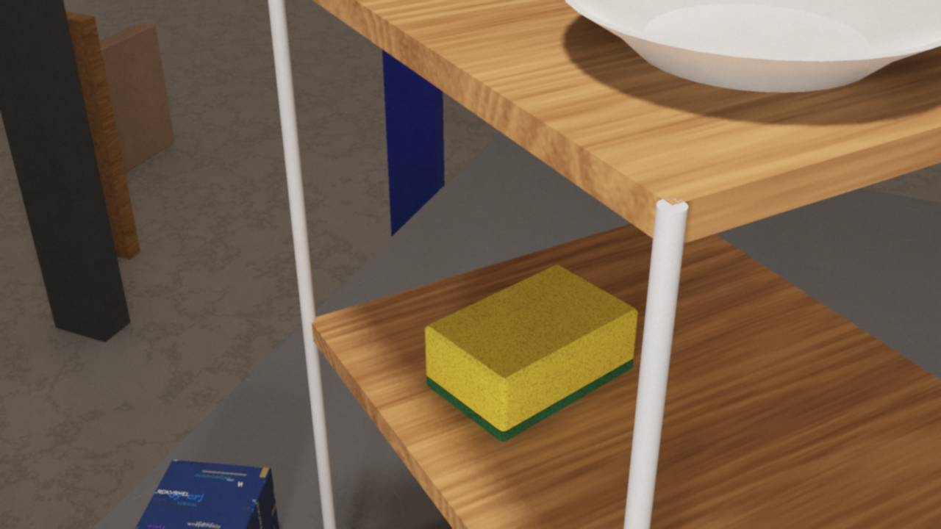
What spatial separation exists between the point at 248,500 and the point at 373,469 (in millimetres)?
150

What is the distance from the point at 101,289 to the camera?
2.57 metres

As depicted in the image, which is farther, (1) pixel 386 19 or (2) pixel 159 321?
(2) pixel 159 321

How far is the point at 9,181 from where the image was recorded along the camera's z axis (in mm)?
3392

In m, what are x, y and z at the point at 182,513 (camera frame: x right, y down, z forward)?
(-0.198, 0.172, 0.721)

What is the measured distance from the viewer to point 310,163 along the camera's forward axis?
350.1 centimetres

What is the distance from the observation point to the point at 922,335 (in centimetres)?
102.2

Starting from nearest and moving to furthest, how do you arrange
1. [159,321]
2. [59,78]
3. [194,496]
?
1. [194,496]
2. [59,78]
3. [159,321]

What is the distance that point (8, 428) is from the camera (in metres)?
2.34

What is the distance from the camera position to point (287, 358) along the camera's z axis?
0.99 m

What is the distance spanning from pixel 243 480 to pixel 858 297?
0.67 meters

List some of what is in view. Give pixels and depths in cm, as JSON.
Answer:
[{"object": "sponge", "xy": [529, 350], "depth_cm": 53.4}]

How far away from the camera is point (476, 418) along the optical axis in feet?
1.79

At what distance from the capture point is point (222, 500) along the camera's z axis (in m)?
0.73

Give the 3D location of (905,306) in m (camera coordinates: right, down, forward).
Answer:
(0.443, 0.043, 1.065)

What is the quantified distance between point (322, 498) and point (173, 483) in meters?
0.12

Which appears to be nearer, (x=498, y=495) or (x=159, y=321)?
(x=498, y=495)

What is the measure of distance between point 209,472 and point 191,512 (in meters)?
0.04
